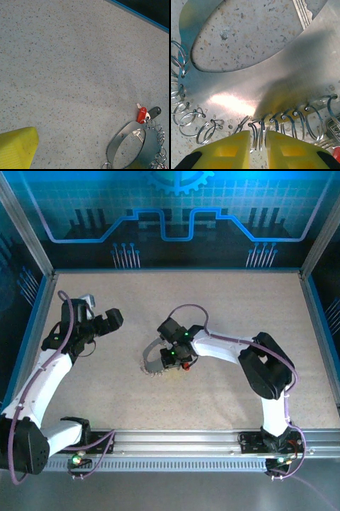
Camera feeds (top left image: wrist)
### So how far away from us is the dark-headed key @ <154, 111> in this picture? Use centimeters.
Approx. 36.7 cm

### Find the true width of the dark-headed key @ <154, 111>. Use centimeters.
Approx. 2.5 cm

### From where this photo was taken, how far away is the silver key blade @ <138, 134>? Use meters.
Approx. 0.330 m

